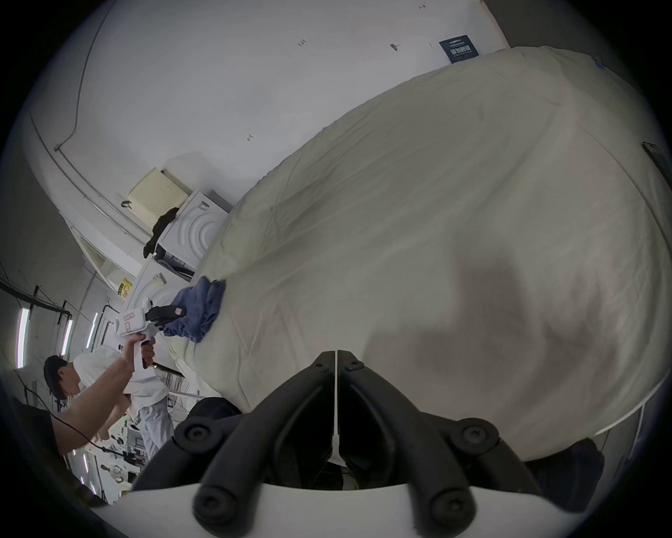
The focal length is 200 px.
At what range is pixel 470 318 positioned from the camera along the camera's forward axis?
10.4cm

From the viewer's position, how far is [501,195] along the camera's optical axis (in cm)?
12.1

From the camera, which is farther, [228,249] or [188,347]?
[228,249]

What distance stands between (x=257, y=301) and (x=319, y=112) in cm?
105.9

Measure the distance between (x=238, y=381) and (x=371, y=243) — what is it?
0.795 feet

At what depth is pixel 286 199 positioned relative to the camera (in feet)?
1.510

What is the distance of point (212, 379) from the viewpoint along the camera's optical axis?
27.0 centimetres

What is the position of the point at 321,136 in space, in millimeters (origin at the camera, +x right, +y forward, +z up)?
(-63, 723, 563)

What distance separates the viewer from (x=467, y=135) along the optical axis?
6.96 inches

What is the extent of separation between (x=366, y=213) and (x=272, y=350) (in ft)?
0.625

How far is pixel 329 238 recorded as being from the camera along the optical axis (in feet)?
0.803

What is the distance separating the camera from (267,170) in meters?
1.205

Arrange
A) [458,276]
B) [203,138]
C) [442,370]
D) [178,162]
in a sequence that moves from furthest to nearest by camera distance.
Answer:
[178,162] → [203,138] → [458,276] → [442,370]

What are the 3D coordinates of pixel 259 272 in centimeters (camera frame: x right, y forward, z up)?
(-13.3, 32.9, -0.6)

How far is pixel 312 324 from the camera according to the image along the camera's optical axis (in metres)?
0.189

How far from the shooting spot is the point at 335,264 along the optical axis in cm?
21.3

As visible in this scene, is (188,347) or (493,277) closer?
(493,277)

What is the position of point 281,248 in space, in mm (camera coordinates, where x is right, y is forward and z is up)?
(-90, 319, 34)

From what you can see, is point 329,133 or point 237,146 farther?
point 237,146

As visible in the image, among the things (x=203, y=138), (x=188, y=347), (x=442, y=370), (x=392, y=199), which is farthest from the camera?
(x=203, y=138)

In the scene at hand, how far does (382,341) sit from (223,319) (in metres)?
0.335

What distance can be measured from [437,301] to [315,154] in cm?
59.7

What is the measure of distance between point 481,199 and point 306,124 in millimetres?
1123
